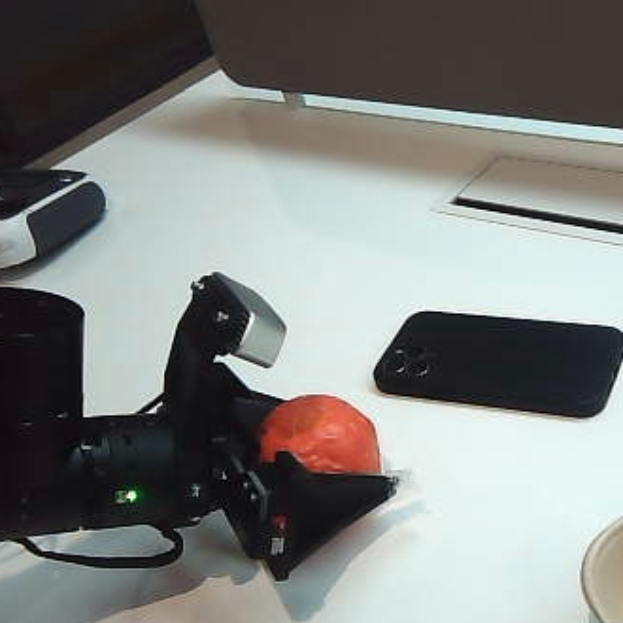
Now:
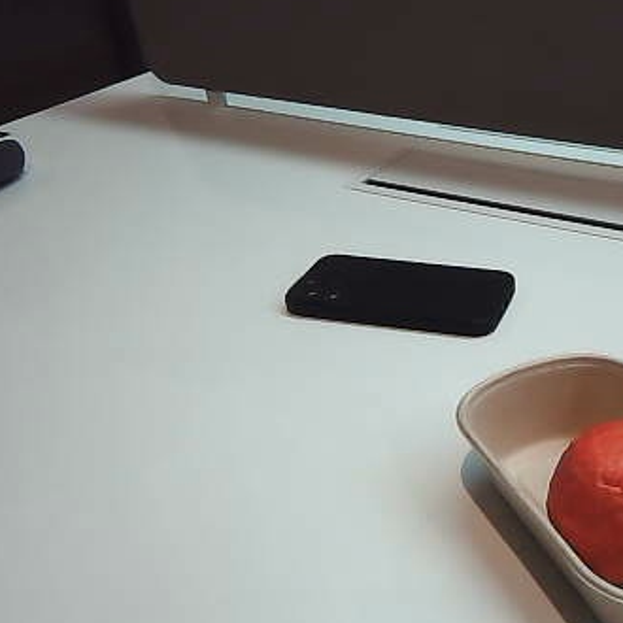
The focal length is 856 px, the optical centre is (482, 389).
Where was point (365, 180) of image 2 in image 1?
[454, 199]
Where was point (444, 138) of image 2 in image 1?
[542, 134]
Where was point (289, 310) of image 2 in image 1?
[378, 388]
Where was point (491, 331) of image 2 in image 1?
[600, 409]
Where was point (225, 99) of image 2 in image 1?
[303, 100]
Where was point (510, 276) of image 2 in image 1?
[620, 334]
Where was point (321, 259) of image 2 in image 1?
[411, 318]
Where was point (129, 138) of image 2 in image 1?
[208, 158]
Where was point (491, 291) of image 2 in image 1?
[599, 357]
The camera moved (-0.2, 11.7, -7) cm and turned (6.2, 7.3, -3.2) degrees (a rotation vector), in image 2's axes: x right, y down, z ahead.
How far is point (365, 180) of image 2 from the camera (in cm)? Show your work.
Same point in image 1: (454, 199)
Lens distortion: small
Without the rotation = (454, 199) rotated by (-6.2, -7.3, 3.2) degrees = (353, 288)
Parallax in y = 288 − 180 = 108 px
Pixels from centre = 288 − 389 = -101 px
Depth = (focal length × move down − pixels from centre × move ahead) ÷ parallax = (856 × 11.7 − (-101) × (-7)) ÷ 108 = (10015.2 − 707) ÷ 108 = 9308.2 ÷ 108 = 86.2 cm
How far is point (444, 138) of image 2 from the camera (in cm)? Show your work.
Same point in image 1: (542, 134)
Lens distortion: small
Without the rotation = (542, 134) rotated by (-6.2, -7.3, 3.2) degrees = (444, 233)
Parallax in y = 233 − 138 = 95 px
Pixels from centre = 233 − 389 = -156 px
Depth = (focal length × move down − pixels from centre × move ahead) ÷ parallax = (856 × 11.7 − (-156) × (-7)) ÷ 95 = (10015.2 − 1092) ÷ 95 = 8923.2 ÷ 95 = 93.9 cm
